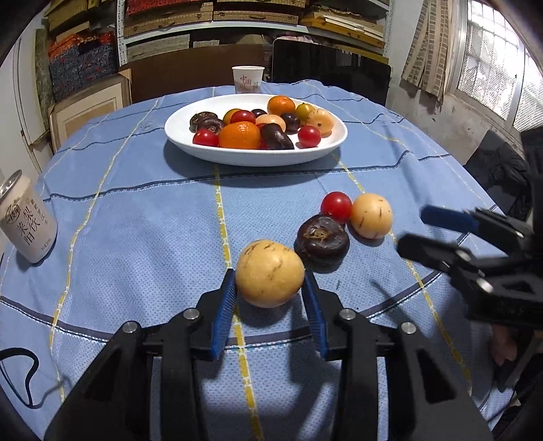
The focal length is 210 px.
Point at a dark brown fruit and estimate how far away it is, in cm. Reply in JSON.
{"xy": [321, 239], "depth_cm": 14.5}
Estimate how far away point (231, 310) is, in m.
0.10
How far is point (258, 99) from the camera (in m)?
0.34
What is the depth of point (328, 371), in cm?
10.1
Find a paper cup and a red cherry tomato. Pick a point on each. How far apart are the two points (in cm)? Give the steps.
Paper cup: pixel (248, 79), depth ≈ 37.0 cm
Red cherry tomato: pixel (336, 206), depth ≈ 16.5 cm
Gap across the image ≈ 31.3 cm
Depth gap = 37.0 − 16.5 = 20.5 cm
Total distance = √(gap across the image² + depth gap²) = √(31.3² + 20.5²) = 37.4 cm
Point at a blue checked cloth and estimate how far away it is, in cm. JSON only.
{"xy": [136, 210], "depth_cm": 17.6}
